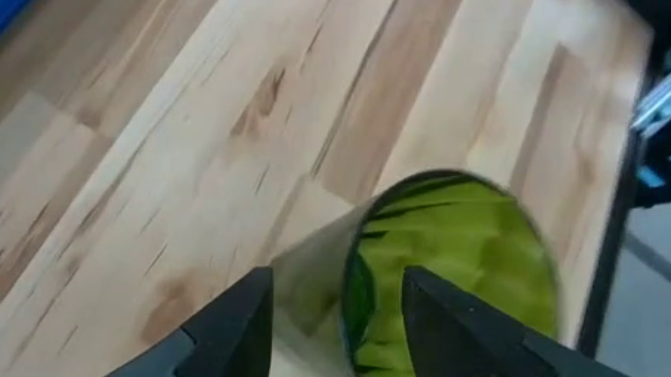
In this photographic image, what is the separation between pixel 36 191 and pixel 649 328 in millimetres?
2080

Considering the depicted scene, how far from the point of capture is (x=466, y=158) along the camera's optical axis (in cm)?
32.6

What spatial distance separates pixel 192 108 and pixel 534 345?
0.214 meters

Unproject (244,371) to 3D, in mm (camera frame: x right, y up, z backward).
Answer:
(-14, -28, -71)

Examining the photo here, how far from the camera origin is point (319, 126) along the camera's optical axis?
279mm

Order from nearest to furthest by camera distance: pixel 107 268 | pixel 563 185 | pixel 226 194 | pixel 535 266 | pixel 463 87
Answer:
pixel 535 266, pixel 107 268, pixel 226 194, pixel 463 87, pixel 563 185

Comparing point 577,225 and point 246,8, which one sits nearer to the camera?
point 246,8

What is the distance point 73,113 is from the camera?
0.718ft

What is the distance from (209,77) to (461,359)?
21.6 cm

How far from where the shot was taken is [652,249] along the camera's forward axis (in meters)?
1.873

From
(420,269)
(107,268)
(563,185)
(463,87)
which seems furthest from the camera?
(563,185)

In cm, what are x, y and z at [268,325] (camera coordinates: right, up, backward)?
(-1.3, -2.6, -9.0)

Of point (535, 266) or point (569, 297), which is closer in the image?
point (535, 266)

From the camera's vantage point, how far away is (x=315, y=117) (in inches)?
10.98

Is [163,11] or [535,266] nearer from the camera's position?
[535,266]

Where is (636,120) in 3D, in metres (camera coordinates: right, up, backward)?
(0.250, 0.056, -0.419)

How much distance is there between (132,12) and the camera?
0.242 meters

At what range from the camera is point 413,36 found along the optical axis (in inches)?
12.82

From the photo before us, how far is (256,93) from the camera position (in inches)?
10.42

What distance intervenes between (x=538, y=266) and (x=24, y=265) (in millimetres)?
211

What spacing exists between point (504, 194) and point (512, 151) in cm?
18.5

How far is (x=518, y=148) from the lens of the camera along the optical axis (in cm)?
34.9

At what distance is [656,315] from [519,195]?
1.862 metres
